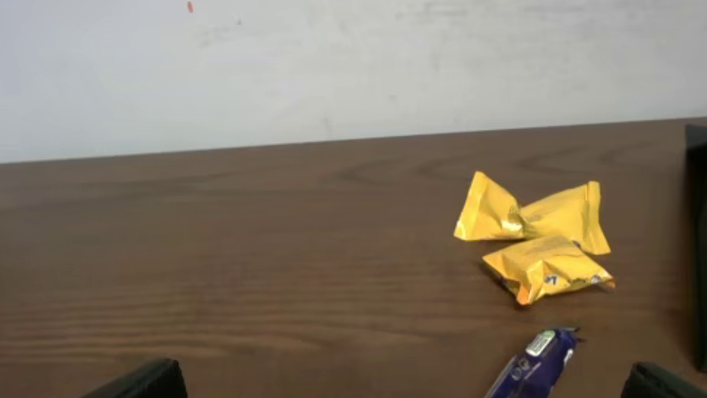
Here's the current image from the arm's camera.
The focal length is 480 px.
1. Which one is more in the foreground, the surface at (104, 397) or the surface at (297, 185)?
the surface at (104, 397)
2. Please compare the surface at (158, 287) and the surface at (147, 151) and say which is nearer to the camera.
the surface at (158, 287)
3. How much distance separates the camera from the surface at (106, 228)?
approximately 475 mm
